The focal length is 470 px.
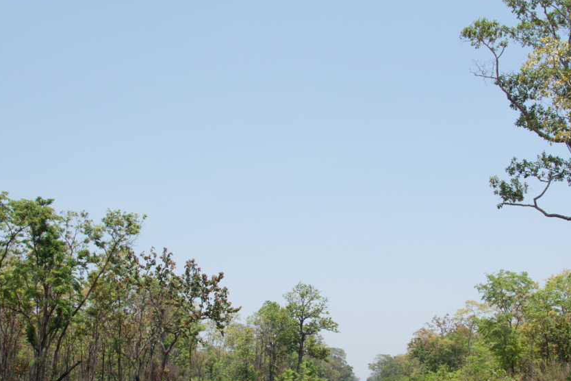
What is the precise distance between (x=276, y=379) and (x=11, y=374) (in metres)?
19.8

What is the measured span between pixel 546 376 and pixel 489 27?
18059 millimetres

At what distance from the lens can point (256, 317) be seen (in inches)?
2254

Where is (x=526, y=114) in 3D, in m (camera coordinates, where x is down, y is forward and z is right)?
(-3.00, 18.30, 9.63)

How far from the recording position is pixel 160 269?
25.4 m

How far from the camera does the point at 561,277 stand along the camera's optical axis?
30.4 metres

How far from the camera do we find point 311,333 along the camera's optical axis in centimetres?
5328

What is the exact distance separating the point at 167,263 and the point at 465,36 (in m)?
18.0

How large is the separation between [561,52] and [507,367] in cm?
2452

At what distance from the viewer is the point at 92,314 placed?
29.3m

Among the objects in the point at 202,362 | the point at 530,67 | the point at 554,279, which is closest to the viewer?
the point at 530,67

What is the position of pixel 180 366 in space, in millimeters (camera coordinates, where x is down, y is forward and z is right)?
(16818, 45072, -9851)

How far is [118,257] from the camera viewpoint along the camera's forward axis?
27020 mm

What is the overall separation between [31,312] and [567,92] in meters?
28.2

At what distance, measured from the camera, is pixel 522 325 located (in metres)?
33.3

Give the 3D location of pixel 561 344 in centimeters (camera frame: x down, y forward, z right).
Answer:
(1053, 3008, 1892)

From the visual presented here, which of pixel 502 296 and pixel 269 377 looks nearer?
pixel 502 296

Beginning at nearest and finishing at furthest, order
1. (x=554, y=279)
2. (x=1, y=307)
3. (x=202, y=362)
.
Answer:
(x=1, y=307) → (x=554, y=279) → (x=202, y=362)

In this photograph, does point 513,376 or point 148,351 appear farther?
point 148,351

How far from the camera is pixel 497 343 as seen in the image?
29.3 meters

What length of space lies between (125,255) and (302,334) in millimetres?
31122

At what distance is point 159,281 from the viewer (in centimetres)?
2545

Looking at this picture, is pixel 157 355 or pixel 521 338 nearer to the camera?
pixel 521 338
